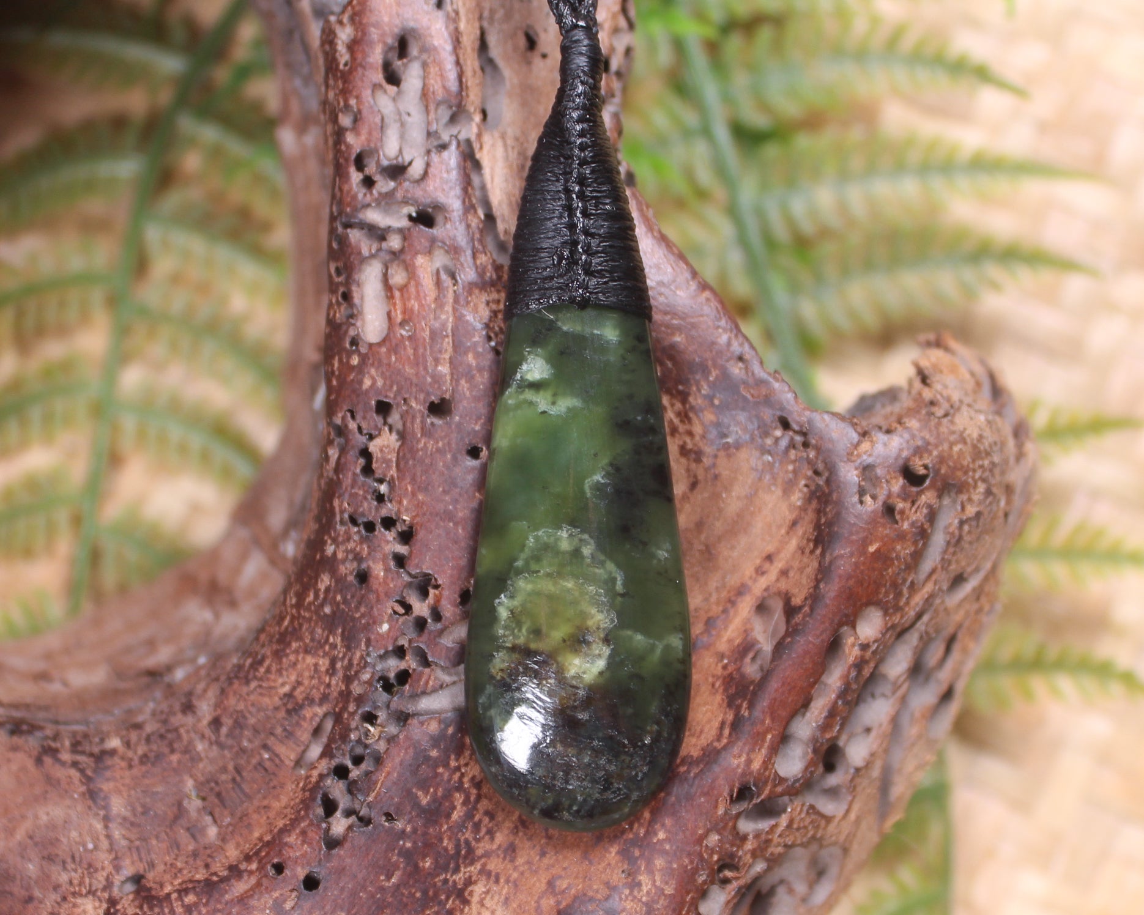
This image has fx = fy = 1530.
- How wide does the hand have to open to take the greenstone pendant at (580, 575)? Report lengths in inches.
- 0.6in
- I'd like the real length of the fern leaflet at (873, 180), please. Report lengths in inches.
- 1.6in
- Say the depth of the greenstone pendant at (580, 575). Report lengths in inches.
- 4.9in
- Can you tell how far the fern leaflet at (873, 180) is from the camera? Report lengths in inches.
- 7.4in
